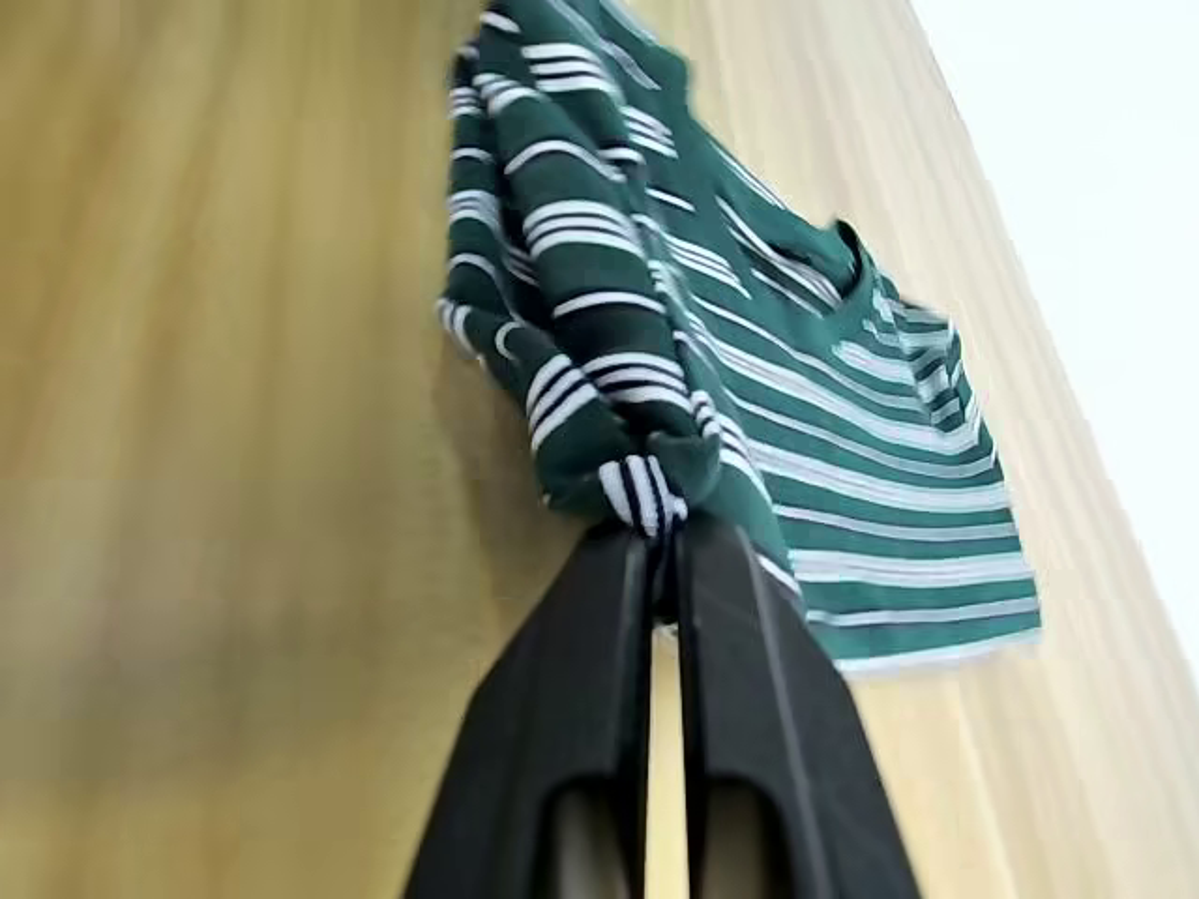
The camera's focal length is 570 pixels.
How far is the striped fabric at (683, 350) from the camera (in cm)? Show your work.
True span ≈ 30.3 cm
Edge pixels: (454, 125), (989, 649)
Span in pixels = sqrt((989 - 454)^2 + (649 - 125)^2) = 749 px
Depth = focal length * true span / span in pixels = 570 * 30.3 / 749 = 23.1 cm
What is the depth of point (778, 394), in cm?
23.1
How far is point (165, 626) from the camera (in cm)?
10.3
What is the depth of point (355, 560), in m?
0.12
